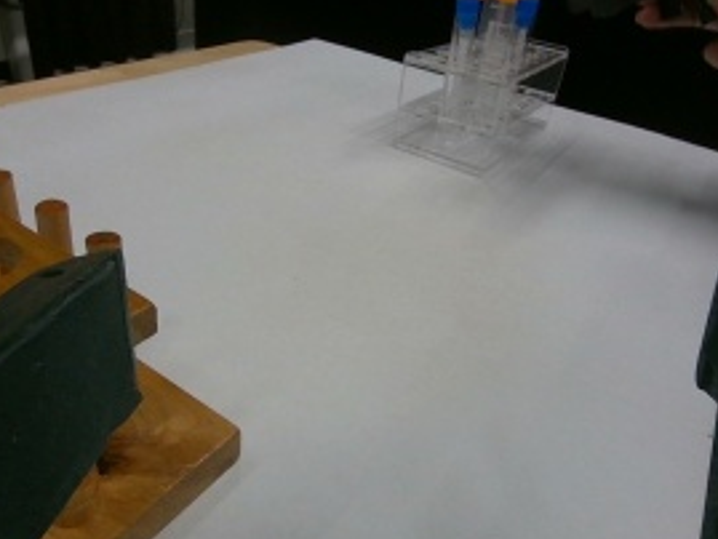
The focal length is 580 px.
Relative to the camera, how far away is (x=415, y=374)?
0.811ft

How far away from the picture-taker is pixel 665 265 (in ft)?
1.15

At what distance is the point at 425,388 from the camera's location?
242 millimetres

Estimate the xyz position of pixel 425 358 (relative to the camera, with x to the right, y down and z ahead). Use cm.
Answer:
(2.9, 3.9, 25.7)

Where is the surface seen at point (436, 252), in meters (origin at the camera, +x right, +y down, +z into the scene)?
(0.044, -0.010, 0.334)

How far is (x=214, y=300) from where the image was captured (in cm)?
27.4

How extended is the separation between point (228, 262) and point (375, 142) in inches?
8.06

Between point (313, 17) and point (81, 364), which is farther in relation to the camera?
point (313, 17)

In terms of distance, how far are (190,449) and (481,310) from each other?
16.0cm

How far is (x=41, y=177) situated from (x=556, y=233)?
323mm

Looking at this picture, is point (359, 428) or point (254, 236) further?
point (254, 236)

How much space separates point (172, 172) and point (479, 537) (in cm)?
29.1

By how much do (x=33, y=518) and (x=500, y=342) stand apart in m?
0.23

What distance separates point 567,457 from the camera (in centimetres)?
22.0

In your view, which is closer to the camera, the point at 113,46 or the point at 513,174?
the point at 513,174

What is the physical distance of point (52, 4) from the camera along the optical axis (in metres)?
2.15

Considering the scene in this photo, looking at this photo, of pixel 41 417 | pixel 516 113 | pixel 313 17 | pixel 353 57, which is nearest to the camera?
pixel 41 417

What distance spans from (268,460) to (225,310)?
0.09 metres

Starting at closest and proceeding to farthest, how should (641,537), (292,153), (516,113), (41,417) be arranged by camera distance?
(41,417) < (641,537) < (292,153) < (516,113)

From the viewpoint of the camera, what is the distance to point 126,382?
85 mm

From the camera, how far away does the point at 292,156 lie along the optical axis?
42.2 centimetres

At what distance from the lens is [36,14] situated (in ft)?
6.95

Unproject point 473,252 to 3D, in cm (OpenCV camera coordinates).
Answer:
(6.7, -1.0, 33.9)
